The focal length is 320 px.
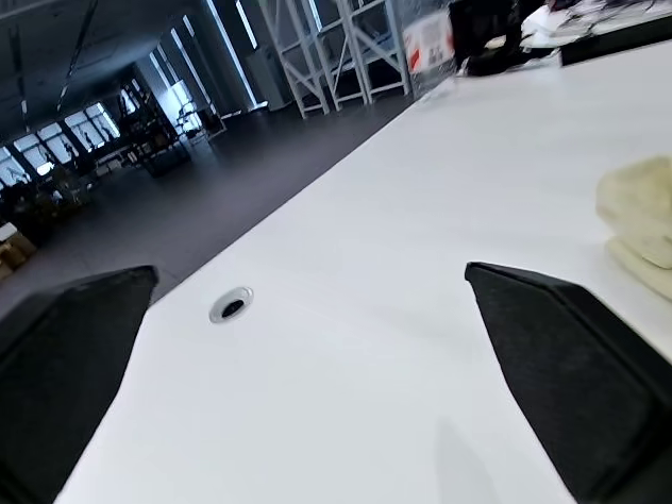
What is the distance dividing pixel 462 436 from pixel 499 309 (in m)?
0.16

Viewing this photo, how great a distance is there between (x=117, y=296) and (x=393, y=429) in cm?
20.6

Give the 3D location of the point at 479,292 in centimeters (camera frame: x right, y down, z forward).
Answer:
(4.2, 1.2, 9.4)

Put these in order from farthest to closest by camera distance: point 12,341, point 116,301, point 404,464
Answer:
point 404,464, point 116,301, point 12,341

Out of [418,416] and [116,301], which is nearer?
[116,301]

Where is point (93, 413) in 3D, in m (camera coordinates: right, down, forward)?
(-0.054, 0.036, 0.070)

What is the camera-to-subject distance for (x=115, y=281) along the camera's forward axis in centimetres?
8.0

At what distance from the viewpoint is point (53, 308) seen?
0.06m

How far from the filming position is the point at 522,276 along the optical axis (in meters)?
0.07

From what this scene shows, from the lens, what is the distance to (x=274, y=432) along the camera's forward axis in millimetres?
254

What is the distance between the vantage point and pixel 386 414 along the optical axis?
0.23 m

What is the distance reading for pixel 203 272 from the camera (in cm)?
53.6

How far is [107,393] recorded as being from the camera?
75 mm

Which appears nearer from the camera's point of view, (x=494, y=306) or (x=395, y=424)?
(x=494, y=306)

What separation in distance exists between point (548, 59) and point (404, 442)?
90.9 cm

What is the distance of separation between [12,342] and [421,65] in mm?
911

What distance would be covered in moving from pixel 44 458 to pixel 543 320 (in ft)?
0.32

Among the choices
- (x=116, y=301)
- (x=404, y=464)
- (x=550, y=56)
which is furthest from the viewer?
(x=550, y=56)

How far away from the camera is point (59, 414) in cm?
6.0

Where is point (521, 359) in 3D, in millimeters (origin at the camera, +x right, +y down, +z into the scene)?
(44, 25, 75)

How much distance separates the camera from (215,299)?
17.95 inches

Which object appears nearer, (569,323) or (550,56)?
(569,323)

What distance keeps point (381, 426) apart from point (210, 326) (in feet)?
0.87
